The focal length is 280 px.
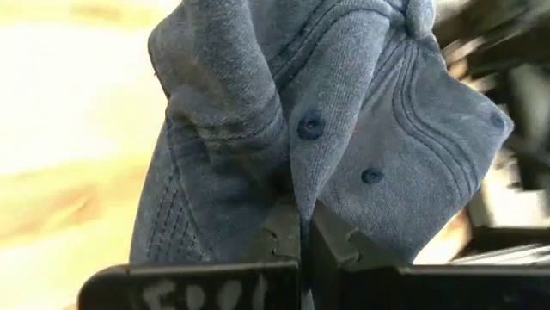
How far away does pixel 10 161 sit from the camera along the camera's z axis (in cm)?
17.8

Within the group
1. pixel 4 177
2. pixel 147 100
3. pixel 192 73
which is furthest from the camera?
pixel 147 100

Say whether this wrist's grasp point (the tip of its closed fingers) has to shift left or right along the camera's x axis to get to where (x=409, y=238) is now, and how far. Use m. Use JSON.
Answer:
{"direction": "right", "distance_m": 0.046}

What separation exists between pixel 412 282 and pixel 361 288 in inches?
0.60

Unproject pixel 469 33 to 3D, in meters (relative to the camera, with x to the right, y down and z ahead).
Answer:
(0.313, -0.204, 0.448)

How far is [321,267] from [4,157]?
0.703 feet

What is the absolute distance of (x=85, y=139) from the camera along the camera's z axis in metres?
0.204

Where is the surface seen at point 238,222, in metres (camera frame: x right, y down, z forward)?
(-0.015, 0.024, 0.105)

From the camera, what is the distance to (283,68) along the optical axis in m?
0.107

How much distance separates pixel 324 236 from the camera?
72 millimetres

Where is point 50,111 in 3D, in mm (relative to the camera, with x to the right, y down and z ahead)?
(-159, -33, 193)

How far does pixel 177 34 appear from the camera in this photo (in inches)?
3.75

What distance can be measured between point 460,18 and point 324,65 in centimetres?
47.3

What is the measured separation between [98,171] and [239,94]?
0.560 feet

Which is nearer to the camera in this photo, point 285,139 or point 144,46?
point 285,139

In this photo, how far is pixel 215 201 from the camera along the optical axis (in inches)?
4.06

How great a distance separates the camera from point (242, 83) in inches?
3.52

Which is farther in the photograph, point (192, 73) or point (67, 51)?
point (67, 51)

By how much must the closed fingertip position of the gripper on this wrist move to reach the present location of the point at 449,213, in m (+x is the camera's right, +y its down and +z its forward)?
(0.064, 0.004, 0.009)

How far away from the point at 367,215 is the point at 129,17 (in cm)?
24.5

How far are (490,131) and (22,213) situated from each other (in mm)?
271

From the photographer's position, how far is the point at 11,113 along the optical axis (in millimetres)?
181

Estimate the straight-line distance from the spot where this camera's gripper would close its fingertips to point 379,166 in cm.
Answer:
3.9

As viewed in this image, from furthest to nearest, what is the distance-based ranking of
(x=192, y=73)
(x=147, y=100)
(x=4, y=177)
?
(x=147, y=100), (x=4, y=177), (x=192, y=73)

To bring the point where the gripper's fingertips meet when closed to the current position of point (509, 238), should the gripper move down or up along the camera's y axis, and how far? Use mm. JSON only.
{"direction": "down", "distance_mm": 104}

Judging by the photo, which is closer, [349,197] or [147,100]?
[349,197]

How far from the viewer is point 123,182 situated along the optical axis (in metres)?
0.215
